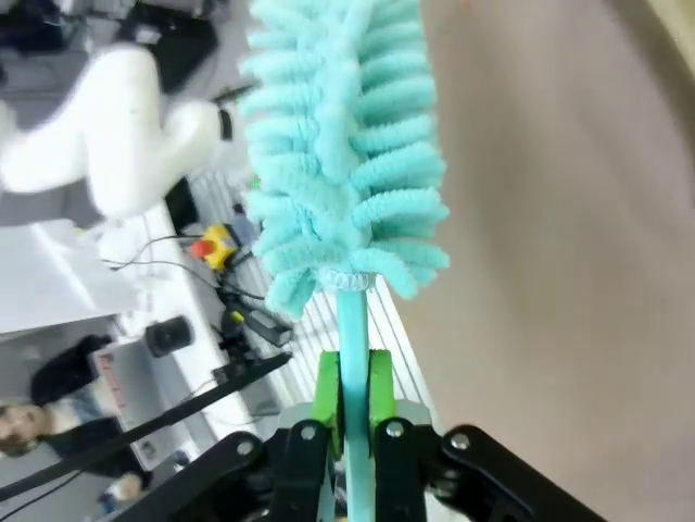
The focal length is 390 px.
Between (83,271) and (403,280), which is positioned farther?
(83,271)

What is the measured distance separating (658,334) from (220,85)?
6.797ft

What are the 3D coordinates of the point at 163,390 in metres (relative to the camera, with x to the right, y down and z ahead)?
(-0.544, 0.359, 1.038)

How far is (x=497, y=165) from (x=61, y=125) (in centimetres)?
62.2

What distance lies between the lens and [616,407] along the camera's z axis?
1.263 ft

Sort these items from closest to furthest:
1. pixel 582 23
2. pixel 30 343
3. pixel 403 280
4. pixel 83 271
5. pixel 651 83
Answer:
pixel 403 280 < pixel 651 83 < pixel 582 23 < pixel 83 271 < pixel 30 343

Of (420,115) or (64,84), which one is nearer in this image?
(420,115)

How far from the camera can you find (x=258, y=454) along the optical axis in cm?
9.5

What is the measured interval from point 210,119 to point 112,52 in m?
0.191

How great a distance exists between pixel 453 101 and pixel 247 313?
2.095ft

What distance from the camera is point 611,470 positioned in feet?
1.286

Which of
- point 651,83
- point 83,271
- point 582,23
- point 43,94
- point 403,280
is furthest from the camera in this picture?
point 43,94

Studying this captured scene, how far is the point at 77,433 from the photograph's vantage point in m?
1.341

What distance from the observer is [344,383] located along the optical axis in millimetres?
124

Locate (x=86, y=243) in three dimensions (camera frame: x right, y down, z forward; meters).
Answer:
(-0.703, -0.070, 0.895)

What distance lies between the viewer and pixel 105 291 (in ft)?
2.507

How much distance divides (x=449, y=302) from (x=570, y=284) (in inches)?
6.16

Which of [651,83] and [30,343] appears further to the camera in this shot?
[30,343]

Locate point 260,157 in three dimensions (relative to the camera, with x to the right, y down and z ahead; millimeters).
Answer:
(-27, -35, 117)

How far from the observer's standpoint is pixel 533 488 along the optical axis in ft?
0.239

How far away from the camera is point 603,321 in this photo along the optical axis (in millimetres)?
385

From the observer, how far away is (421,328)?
1.706 ft

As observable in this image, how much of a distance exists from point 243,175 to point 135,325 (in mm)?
653
